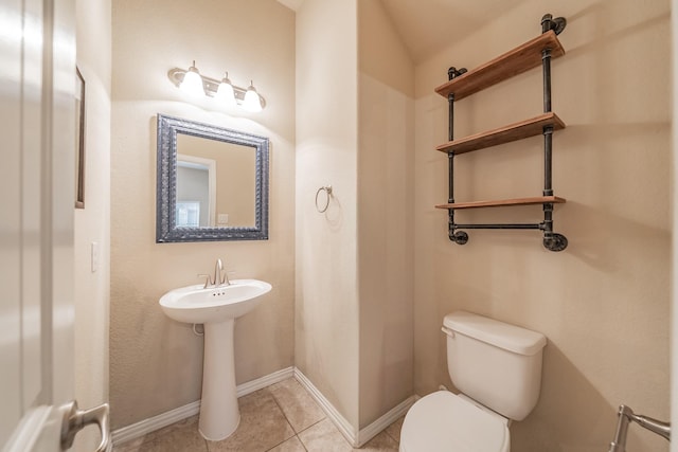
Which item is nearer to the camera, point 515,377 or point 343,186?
point 515,377

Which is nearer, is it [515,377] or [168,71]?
[515,377]

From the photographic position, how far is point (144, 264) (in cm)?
145

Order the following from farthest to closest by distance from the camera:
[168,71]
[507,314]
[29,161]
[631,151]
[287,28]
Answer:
[287,28] > [168,71] > [507,314] > [631,151] > [29,161]

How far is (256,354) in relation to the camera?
1.83 metres

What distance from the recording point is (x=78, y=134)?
0.90 m

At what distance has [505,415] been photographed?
111 cm

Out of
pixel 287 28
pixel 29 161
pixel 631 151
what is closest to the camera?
pixel 29 161

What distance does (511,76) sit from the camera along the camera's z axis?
1260 mm

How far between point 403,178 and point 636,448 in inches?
58.6

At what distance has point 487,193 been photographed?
135cm

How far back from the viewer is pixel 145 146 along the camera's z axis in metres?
1.45

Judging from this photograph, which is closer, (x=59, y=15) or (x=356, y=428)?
(x=59, y=15)

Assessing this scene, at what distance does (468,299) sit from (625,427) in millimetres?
769

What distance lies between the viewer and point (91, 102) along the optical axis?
1.07 metres

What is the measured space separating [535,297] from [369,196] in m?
0.93

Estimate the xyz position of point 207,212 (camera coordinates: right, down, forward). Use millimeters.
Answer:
(-853, -89, 1638)

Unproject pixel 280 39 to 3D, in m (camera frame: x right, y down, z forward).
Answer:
(-0.45, -1.42, 1.93)

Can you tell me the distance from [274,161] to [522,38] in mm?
1581

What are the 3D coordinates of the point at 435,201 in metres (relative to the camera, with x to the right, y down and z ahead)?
(0.60, -0.15, 1.57)

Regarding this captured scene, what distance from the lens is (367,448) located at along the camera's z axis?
1379 mm

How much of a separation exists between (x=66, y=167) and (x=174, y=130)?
4.24 ft

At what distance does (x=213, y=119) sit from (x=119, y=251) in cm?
96
